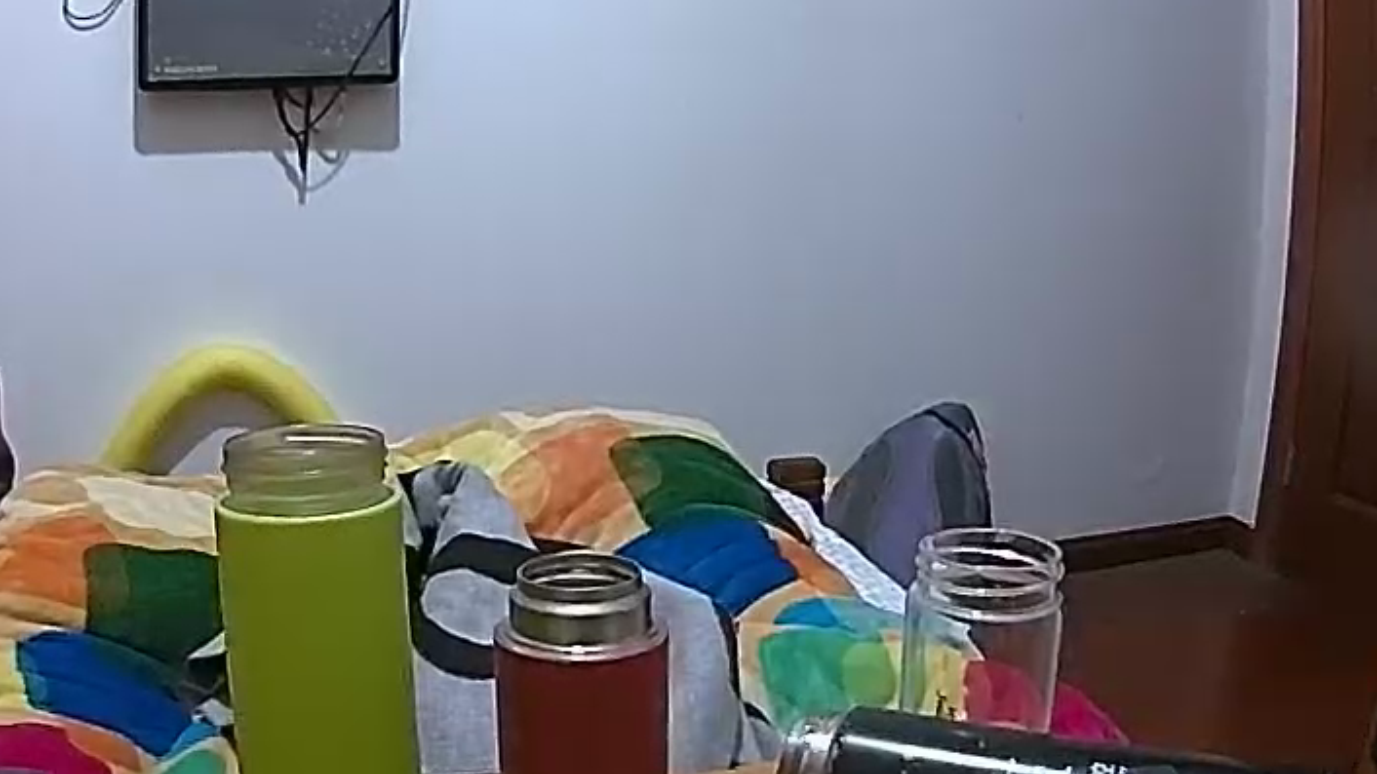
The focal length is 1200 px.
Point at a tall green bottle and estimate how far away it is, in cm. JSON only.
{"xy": [311, 521], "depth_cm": 35.7}
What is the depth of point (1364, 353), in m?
2.145
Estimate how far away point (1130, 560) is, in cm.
250.6
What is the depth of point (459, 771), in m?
0.616
